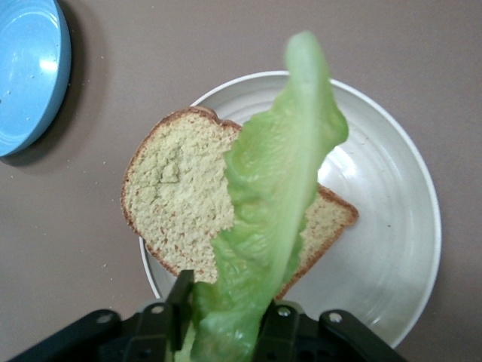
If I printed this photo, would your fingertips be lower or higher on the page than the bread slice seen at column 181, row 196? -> lower
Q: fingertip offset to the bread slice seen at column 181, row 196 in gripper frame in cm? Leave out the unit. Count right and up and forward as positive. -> (-3.1, +4.5, +4.4)
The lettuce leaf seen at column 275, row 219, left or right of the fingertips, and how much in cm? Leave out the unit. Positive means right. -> +2.3
